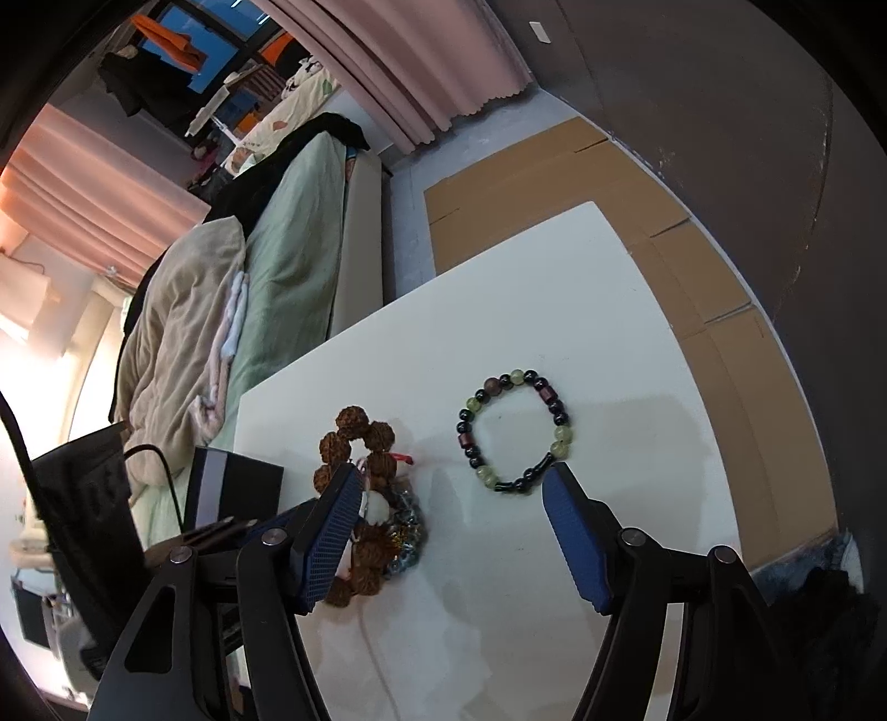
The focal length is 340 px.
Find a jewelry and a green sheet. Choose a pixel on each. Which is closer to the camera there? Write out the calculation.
Jewelry: pixel (494, 386), depth ≈ 19.1 cm
Green sheet: pixel (294, 246), depth ≈ 62.0 cm
Depths: 19.1 < 62.0
Answer: jewelry
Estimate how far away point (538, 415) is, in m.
0.176
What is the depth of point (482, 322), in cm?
21.9
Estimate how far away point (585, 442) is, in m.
0.156
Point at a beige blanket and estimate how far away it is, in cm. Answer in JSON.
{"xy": [189, 271], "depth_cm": 54.4}
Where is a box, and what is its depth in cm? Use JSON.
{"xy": [543, 173], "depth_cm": 88.4}
